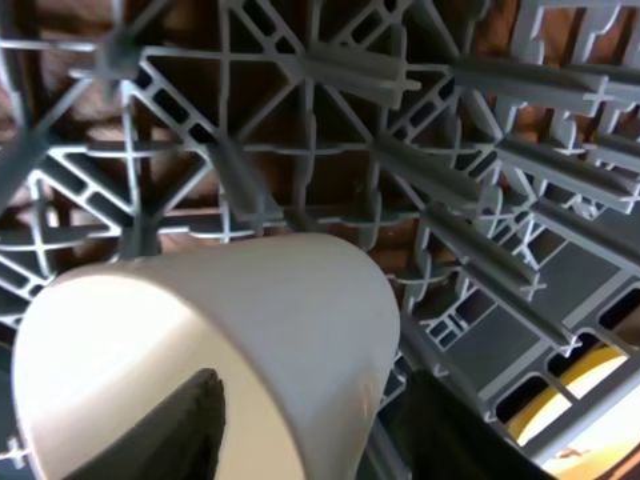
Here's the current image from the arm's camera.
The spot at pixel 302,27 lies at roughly 18 cm from the camera.
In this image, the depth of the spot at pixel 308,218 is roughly 22 cm.
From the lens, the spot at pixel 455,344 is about 29 cm away.
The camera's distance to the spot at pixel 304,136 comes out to 20 cm.
